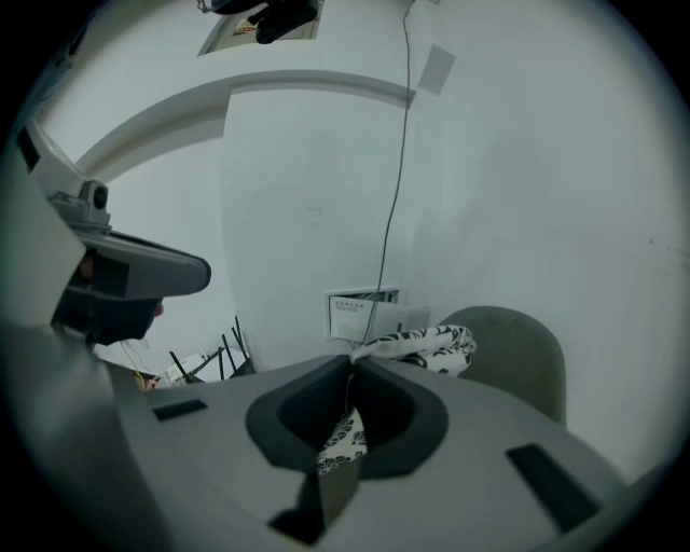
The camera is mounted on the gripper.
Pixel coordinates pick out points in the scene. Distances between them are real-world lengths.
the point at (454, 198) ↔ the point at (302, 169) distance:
51.3 centimeters
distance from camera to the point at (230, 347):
64.7 centimeters
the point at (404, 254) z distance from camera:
63.3 centimeters
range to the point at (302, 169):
46.6 centimeters
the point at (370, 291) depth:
64.4 centimeters
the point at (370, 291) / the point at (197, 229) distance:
74.6 centimeters
